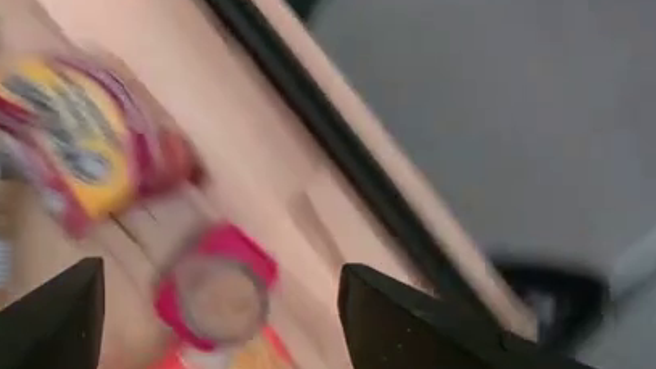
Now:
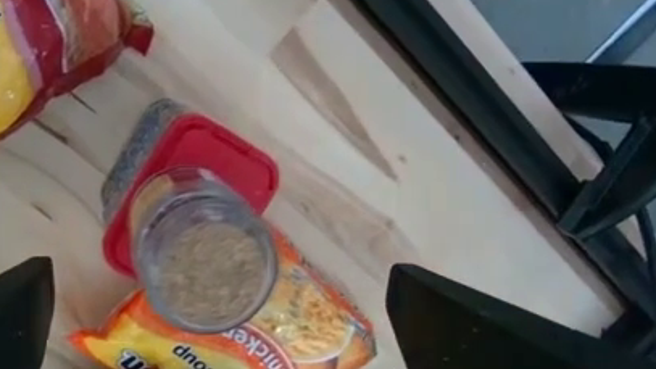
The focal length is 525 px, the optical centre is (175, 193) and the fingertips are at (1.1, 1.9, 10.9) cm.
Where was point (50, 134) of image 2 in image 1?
[128, 236]
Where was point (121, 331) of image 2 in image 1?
out of view
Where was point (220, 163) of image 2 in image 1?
[241, 256]
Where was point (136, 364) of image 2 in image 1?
out of view
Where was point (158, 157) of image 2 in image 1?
[202, 246]
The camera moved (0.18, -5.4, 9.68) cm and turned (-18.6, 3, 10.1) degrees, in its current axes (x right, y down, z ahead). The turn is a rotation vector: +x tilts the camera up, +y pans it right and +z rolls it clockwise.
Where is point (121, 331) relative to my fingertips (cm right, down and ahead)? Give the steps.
Same point in image 1: out of view, so can't triangulate
Estimated depth ≈ 26.6 cm
Right of the camera = (x − centre x) × depth / focal length = (121 − 175) × 26.6 / 525 = -2.7 cm
Down from the camera = (y − centre y) × depth / focal length = (331 − 193) × 26.6 / 525 = 7.0 cm
Offset = (right, down, depth) − fingertips = (-2.7, 7.0, 26.6) − (1.1, 1.9, 10.9) = (-3.8, 5.1, 15.7) cm
Between the fingers? no
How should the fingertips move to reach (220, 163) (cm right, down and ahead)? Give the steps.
Same point in image 1: (241, 256)
Lens distortion: small
Without the rotation = (241, 256) rotated by (18.6, -3, -10.1) degrees = (209, 74)
Parallax in y = 74 − 163 = -89 px
Pixels from centre = 74 − 193 = -119 px
Depth = (focal length × move down − pixels from centre × move ahead) / parallax = (525 × (-5.4) − (-119) × 9.68) / (-89) = (-2835 − (-1151.92)) / (-89) = -1683.08 / (-89) = 18.9 cm
Right of the camera = (x − centre x) × depth / focal length = (220 − 175) × 18.9 / 525 = 1.6 cm
Down from the camera = (y − centre y) × depth / focal length = (163 − 193) × 18.9 / 525 = -1.1 cm
Offset = (right, down, depth) − fingertips = (1.6, -1.1, 18.9) − (1.1, 1.9, 10.9) = (0.5, -3.0, 8.0) cm
Between the fingers? no
